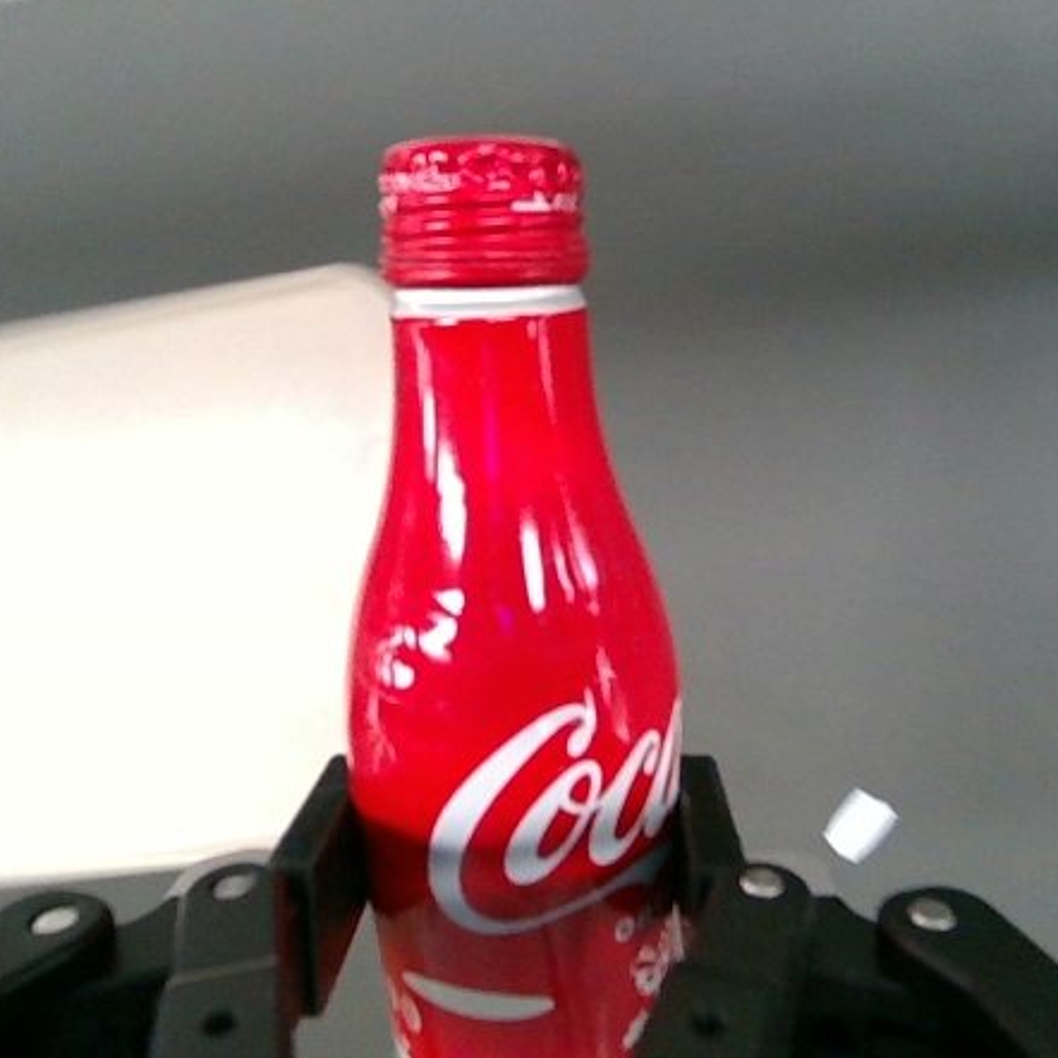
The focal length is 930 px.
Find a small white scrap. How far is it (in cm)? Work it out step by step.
Location: (860, 822)
Edge pixels: (836, 854), (880, 800)
Size in pixels = √((880 − 836)² + (854 − 800)²) = 70 px
Actual size ≈ 3.2 cm
Depth = focal length × actual size ÷ size in pixels = 930 × 3.2 ÷ 70 = 42.5 cm
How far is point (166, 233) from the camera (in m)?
0.424
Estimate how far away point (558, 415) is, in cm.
12.1
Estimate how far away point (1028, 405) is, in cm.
38.5
